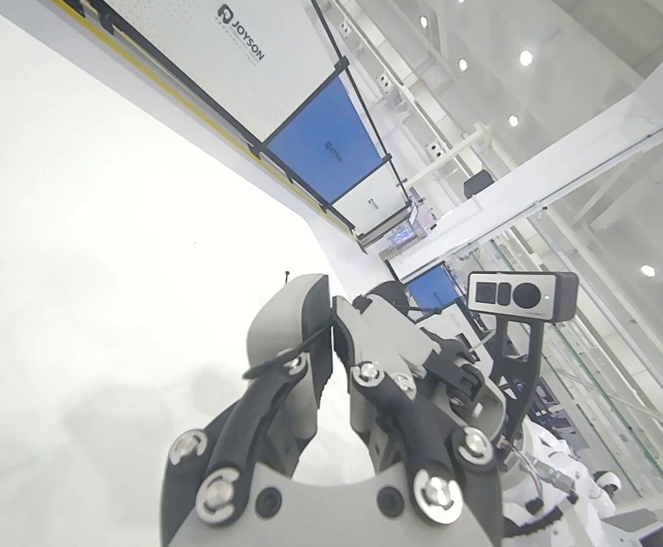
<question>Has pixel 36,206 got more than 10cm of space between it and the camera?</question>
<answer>Yes</answer>
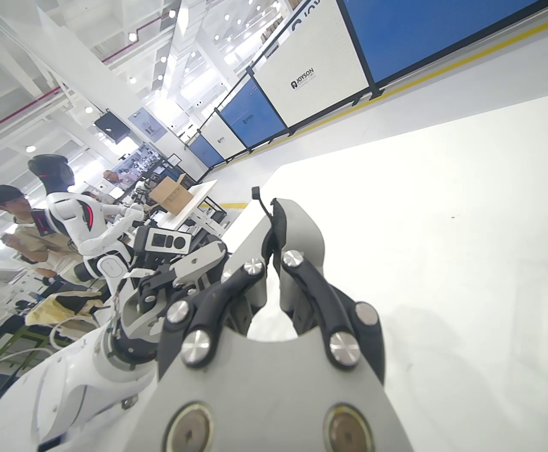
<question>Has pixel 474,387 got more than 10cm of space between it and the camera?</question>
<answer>Yes</answer>
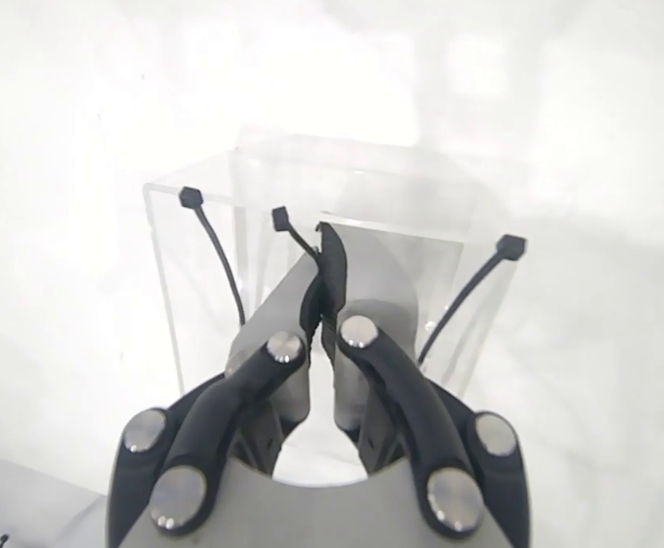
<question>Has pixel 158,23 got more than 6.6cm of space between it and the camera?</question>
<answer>Yes</answer>
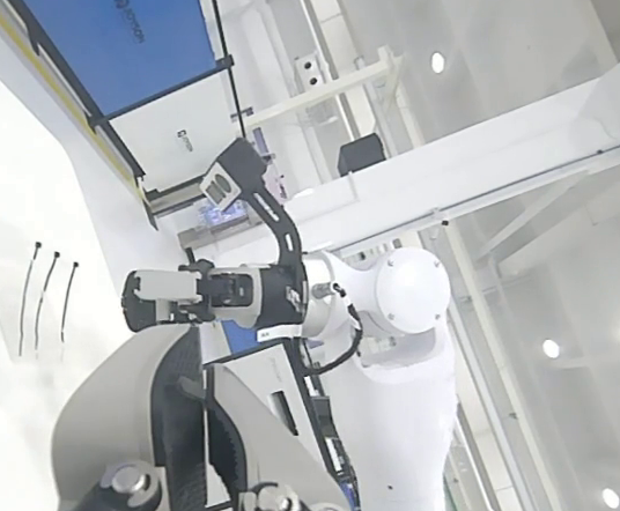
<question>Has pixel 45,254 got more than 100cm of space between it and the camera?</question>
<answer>No</answer>
